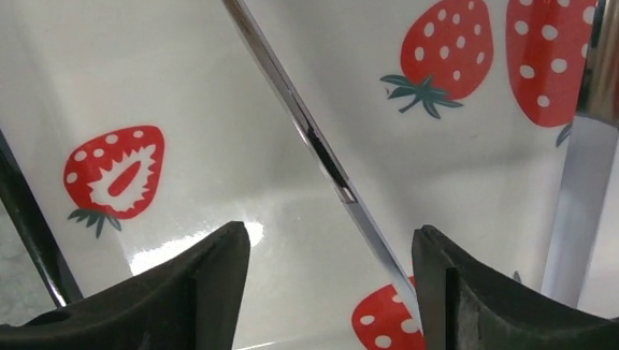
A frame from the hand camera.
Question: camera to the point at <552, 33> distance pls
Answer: 0.154 m

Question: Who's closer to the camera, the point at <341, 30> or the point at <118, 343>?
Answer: the point at <118, 343>

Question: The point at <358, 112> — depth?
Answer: 0.165 m

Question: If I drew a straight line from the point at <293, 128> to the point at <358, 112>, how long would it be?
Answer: 0.024 m

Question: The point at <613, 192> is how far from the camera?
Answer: 0.178 m

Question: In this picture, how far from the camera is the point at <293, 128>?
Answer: 0.166 m

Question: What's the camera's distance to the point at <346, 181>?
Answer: 0.174 m

